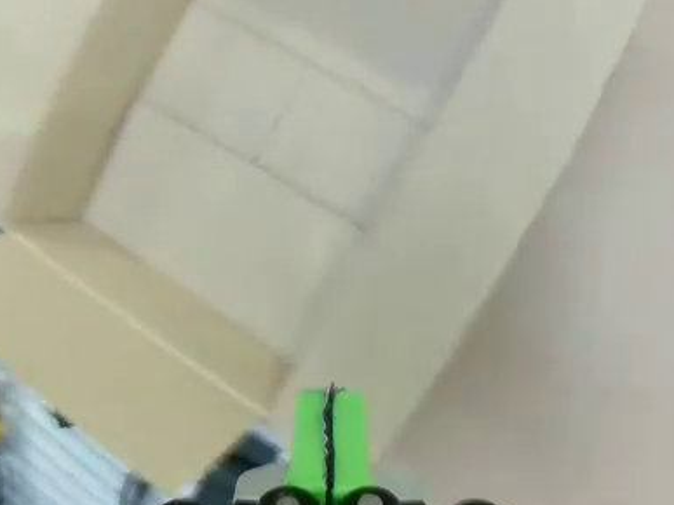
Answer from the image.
Question: Can you tell if the surface at <342, 350> is closer to the camera than the surface at <659, 235>? (Y/N)
Answer: Y

Question: Can you tell if the surface at <51, 307> is closer to the camera than the surface at <523, 455>? (Y/N)
Answer: Y

Question: Camera-to-surface at <648, 96> range? Measure in millimetres. Reply in plain English.
Answer: About 424 mm.

Question: How far from the surface at <82, 58> is the surface at <342, 350>? Measure in millimetres. Reply in plain English.
Answer: I get 279 mm.

Question: What is the direct line distance between the surface at <648, 96> and the surface at <471, 46>? Measure in millimetres. Reply in plain English.
Answer: roughly 141 mm

